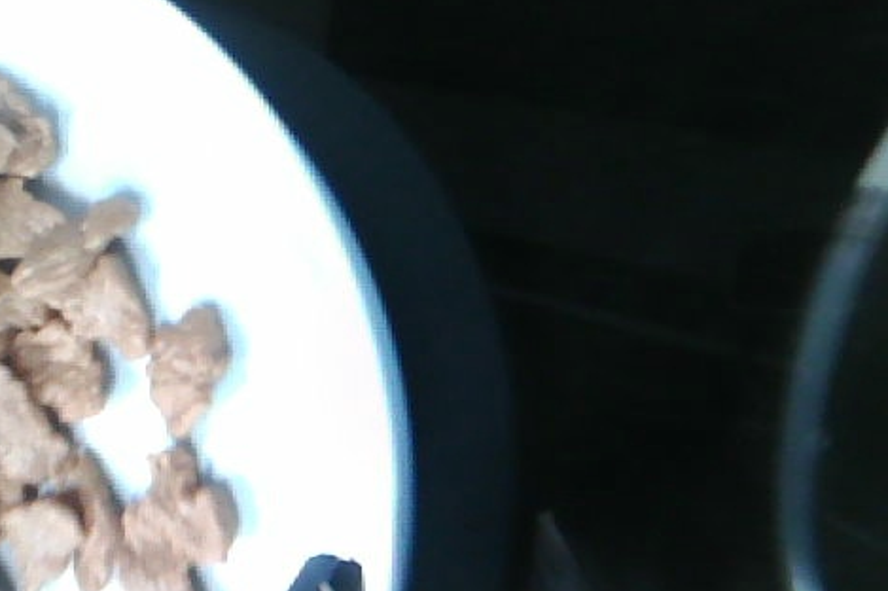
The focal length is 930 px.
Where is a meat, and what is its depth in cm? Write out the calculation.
Position in the image: (192, 357)
Edge pixels: (162, 412), (215, 307)
Size in pixels = √((215 − 162)² + (412 − 307)²) = 118 px
Actual size ≈ 2.3 cm
Depth = focal length × actual size / size in pixels = 930 × 2.3 / 118 = 18.1 cm
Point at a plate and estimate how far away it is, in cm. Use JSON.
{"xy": [241, 232], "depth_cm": 16.3}
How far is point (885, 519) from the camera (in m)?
0.125
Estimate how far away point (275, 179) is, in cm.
13.8
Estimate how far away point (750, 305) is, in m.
0.137
